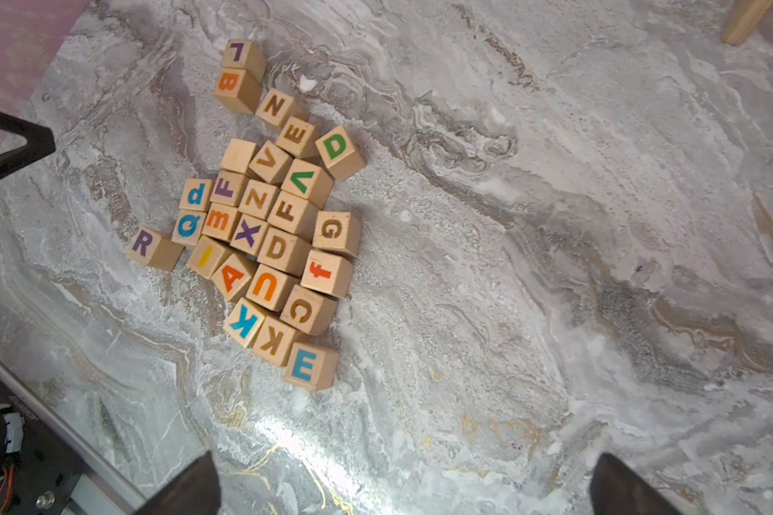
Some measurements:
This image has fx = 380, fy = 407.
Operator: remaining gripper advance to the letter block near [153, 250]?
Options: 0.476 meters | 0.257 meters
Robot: 0.257 meters
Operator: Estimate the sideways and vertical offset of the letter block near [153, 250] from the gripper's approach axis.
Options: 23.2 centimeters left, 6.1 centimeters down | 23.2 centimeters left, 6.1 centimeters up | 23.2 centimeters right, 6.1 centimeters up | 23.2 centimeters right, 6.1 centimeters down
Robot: 23.2 centimeters left, 6.1 centimeters down
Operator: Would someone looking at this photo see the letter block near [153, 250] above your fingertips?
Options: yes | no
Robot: yes
